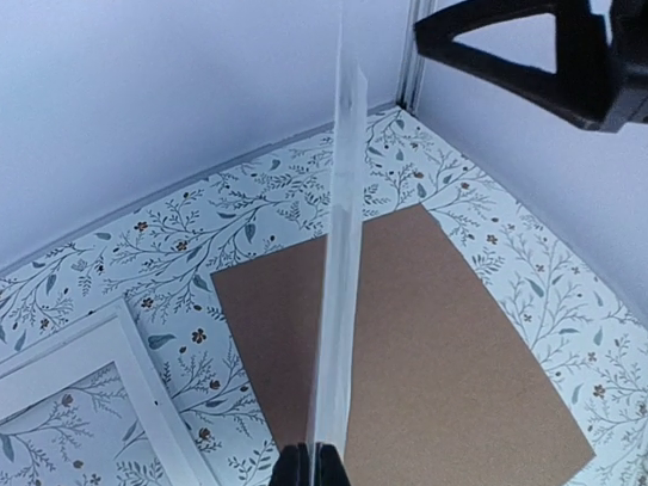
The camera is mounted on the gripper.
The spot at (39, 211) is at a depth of 46.8 cm.
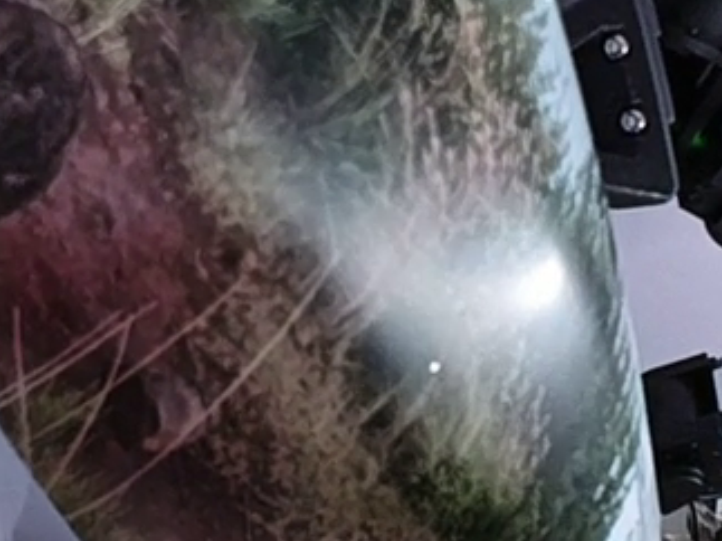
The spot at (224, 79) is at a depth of 7.4 cm.
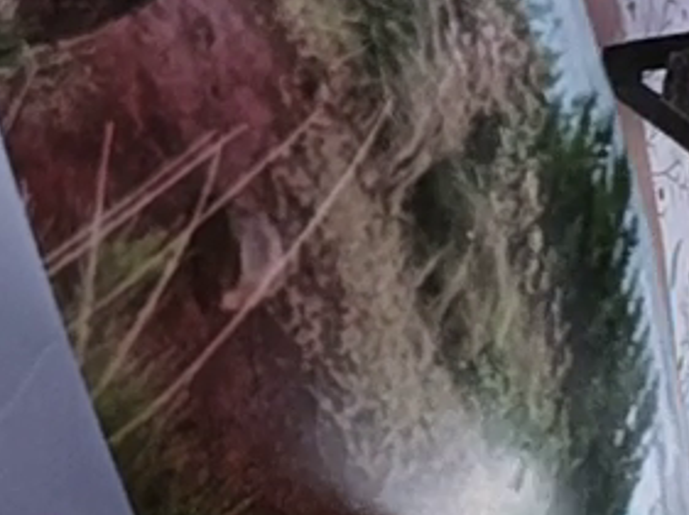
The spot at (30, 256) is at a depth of 8.3 cm.
